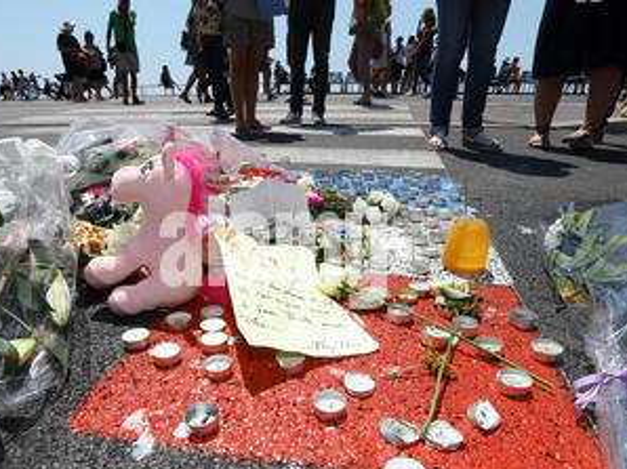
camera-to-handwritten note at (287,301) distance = 71.8 centimetres
